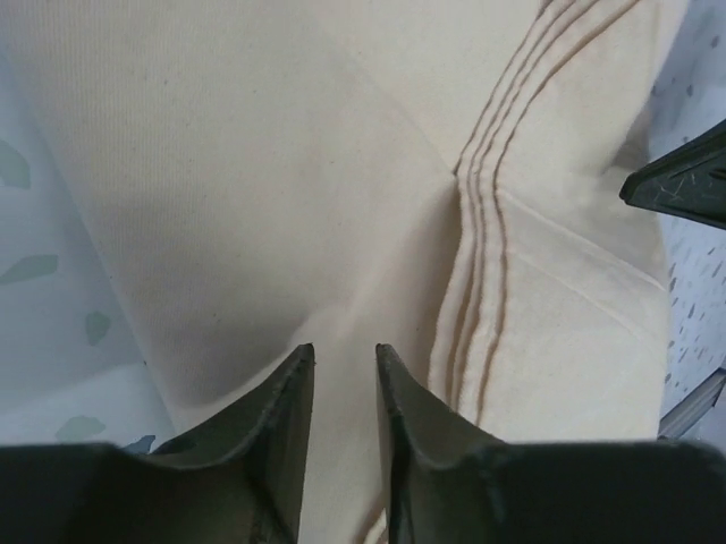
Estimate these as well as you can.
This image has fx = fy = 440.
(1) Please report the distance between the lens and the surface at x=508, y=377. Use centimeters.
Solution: Approximately 17.0 centimeters
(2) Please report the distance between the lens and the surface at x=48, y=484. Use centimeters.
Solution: Approximately 3.2 centimeters
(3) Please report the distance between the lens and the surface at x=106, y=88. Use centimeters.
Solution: Approximately 10.9 centimeters
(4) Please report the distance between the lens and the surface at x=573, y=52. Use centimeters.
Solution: Approximately 18.5 centimeters
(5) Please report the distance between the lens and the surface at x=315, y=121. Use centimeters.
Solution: Approximately 14.5 centimeters
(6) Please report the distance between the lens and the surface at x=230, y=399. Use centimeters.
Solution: Approximately 16.6 centimeters
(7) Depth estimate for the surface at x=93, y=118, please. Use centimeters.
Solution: Approximately 11.0 centimeters
